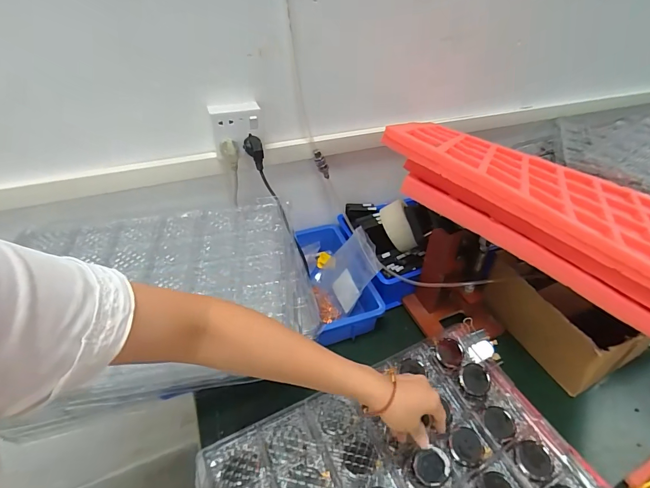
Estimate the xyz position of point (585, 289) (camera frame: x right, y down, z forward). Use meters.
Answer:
(0.370, 0.064, 0.497)

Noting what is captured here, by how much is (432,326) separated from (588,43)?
3.171 feet

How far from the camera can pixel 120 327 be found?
0.892ft

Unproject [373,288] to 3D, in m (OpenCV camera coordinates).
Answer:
(0.099, 0.086, 0.734)

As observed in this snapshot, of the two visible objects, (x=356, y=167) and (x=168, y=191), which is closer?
(x=168, y=191)

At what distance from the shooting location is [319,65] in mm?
693

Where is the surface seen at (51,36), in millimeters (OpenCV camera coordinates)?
(-370, -284, 517)

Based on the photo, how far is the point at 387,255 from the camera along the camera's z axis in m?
0.809

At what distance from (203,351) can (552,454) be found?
0.477m

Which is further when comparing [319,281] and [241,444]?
[319,281]

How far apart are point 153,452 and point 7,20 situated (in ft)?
3.983

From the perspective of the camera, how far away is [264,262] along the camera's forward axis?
59.7 cm

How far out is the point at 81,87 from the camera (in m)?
0.570

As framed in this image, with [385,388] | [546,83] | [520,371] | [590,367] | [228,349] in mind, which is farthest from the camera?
[546,83]

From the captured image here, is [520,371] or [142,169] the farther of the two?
[520,371]

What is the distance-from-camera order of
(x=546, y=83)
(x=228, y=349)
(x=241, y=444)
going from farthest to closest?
(x=546, y=83) → (x=241, y=444) → (x=228, y=349)

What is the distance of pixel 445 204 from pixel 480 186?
0.058 metres

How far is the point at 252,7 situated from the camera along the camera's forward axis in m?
0.498

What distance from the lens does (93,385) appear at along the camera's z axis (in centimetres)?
47.3

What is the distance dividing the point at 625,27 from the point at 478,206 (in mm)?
958

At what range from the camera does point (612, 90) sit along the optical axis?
1.142m

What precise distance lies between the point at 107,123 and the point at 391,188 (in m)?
0.575

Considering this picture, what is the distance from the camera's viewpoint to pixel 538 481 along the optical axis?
18.56 inches
